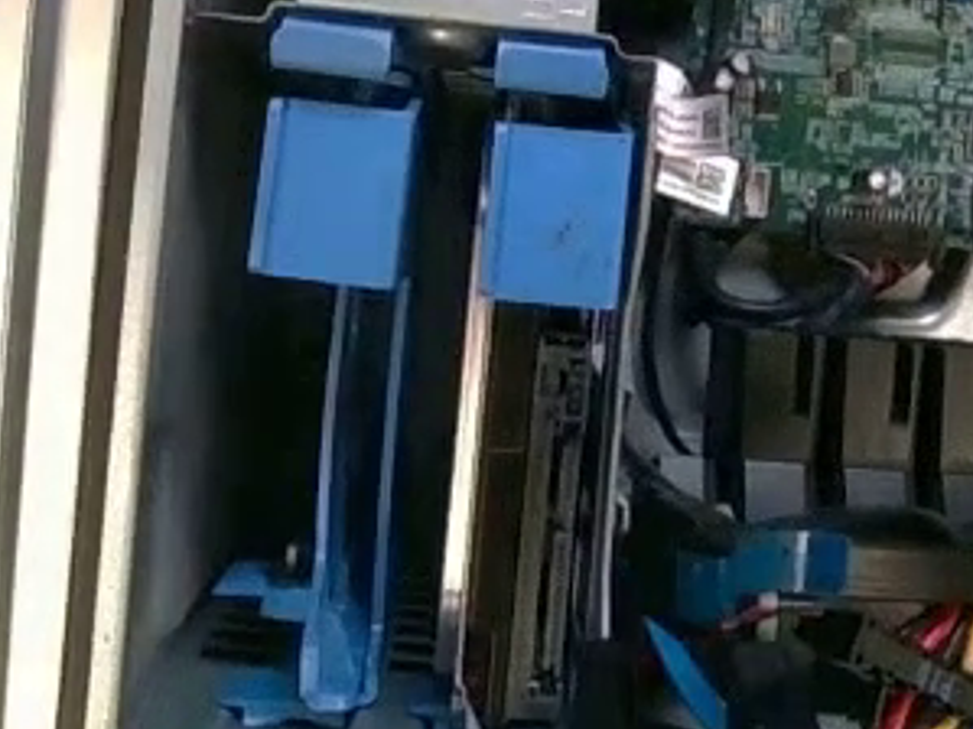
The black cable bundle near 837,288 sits 320 millimetres from the camera.
